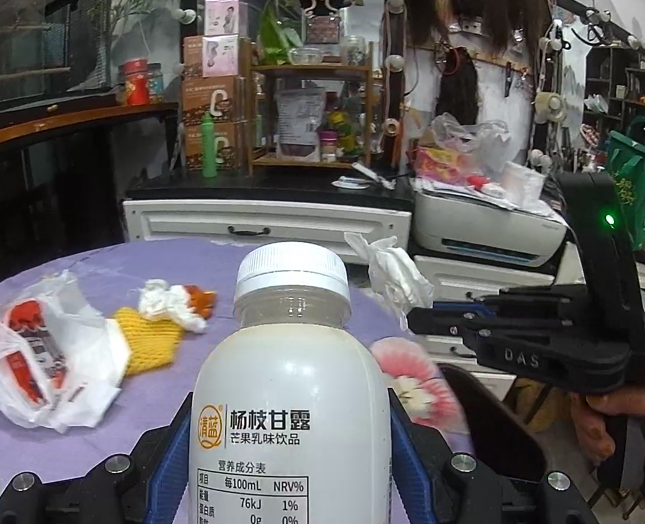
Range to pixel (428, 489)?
65 millimeters

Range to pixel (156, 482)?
62 millimeters

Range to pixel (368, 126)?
896 millimeters

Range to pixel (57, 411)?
205 millimeters

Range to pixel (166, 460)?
70 millimeters

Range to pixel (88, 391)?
229 millimeters

